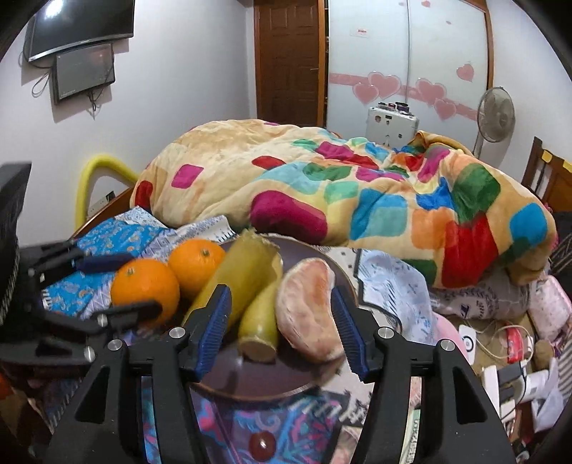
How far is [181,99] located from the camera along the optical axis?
55.89 inches

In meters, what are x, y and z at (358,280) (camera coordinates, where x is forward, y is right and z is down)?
(0.258, 0.097, 0.054)

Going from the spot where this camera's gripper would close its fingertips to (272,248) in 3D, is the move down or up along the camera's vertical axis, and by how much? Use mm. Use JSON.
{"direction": "up", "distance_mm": 26}

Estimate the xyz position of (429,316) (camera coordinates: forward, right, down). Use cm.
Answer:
(27.0, 23.4, 12.3)

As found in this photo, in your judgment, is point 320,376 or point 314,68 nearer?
point 320,376

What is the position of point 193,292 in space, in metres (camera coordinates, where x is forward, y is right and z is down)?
(0.186, -0.077, 0.051)

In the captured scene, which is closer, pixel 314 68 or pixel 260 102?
pixel 314 68

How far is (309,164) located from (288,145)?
0.627ft

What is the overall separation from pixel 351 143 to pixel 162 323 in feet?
3.16

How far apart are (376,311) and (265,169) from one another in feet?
1.49

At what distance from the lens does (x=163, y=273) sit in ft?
0.52

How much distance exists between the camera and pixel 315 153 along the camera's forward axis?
0.75 m

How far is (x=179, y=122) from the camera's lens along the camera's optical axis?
4.906 feet

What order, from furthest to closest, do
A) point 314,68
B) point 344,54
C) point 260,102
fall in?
point 260,102, point 314,68, point 344,54

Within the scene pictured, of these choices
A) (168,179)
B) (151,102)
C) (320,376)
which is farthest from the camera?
(151,102)

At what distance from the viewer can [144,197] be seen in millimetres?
639

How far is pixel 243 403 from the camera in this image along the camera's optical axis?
0.460 ft

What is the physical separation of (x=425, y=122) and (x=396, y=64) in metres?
0.55

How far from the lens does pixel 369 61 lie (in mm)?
1269

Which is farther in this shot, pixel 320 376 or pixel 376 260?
pixel 376 260

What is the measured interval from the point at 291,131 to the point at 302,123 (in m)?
1.78

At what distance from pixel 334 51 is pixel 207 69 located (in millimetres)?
1146

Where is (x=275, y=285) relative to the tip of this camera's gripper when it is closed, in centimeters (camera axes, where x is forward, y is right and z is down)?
(6.5, -0.5, 0.7)

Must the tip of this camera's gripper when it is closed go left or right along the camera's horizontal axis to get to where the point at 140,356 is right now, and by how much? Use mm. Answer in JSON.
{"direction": "left", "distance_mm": 51}

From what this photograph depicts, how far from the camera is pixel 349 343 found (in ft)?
0.26

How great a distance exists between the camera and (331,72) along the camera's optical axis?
1.46 meters

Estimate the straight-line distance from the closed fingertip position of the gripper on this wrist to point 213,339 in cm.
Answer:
5.7
